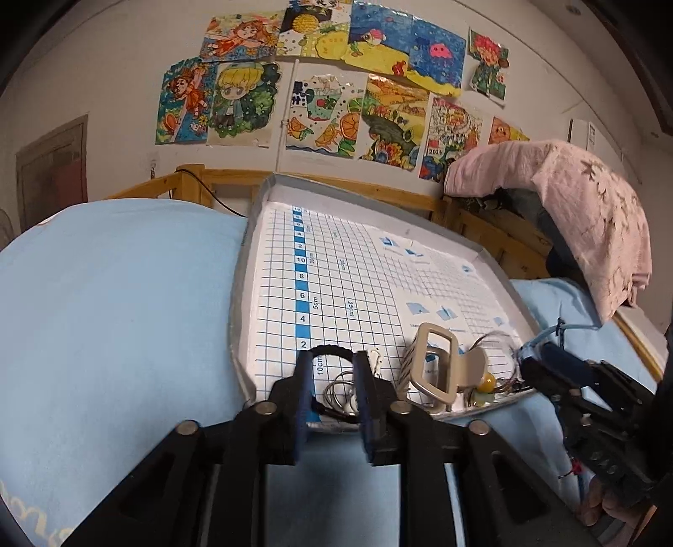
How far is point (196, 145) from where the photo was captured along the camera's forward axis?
0.787m

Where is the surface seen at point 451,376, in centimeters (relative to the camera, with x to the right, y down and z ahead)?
(7.9, 5.5, 15.2)

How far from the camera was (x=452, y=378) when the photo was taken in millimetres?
152

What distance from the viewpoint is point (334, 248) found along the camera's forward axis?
0.249 metres

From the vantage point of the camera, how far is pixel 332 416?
5.30 inches

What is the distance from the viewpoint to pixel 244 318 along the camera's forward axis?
0.145m

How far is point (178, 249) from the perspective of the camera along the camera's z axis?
6.53 inches

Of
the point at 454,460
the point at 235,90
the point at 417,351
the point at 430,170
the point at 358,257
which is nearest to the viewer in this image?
the point at 454,460

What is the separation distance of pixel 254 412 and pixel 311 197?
0.260 metres

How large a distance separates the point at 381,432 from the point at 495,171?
0.840 metres

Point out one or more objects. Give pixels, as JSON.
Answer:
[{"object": "black band", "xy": [332, 349]}]

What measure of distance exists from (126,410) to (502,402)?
256 millimetres

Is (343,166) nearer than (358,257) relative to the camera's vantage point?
No

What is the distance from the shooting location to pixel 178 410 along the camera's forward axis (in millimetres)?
110

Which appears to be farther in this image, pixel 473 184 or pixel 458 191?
pixel 458 191

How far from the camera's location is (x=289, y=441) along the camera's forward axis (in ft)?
0.228

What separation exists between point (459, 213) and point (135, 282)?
105.9 cm

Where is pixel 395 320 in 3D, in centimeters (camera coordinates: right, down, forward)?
(5.1, 2.2, 20.8)
